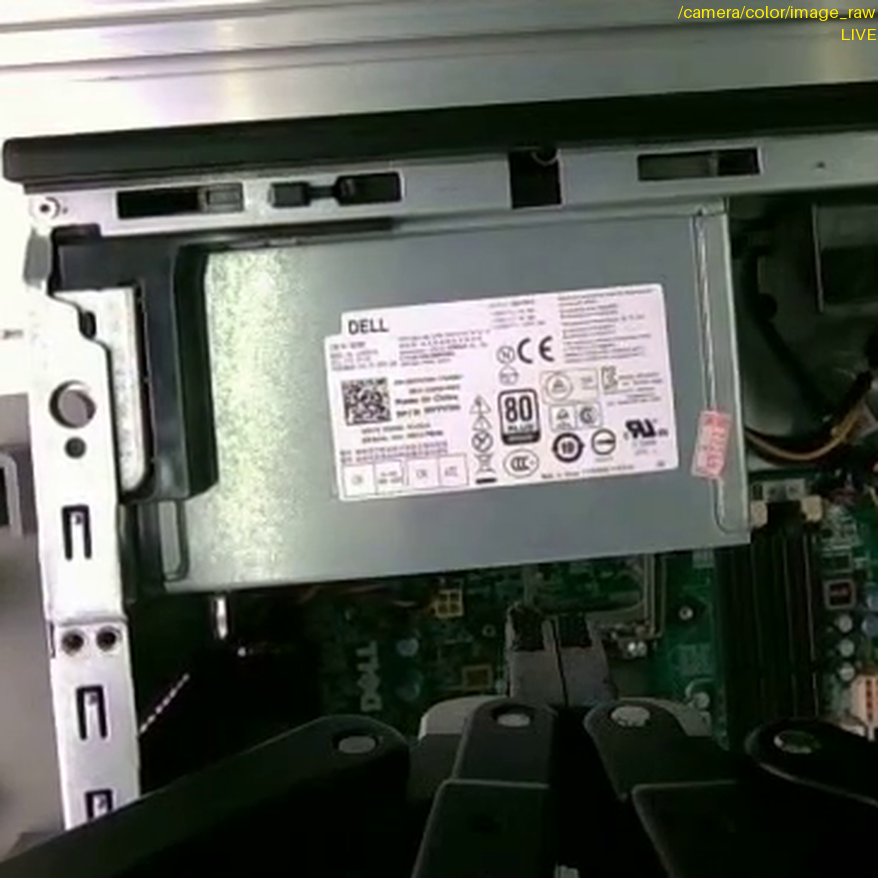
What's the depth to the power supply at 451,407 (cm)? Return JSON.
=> {"estimate_cm": 21.6}
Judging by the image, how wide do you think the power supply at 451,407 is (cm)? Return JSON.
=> {"estimate_cm": 7.7}
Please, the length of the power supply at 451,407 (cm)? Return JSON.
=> {"estimate_cm": 11.8}
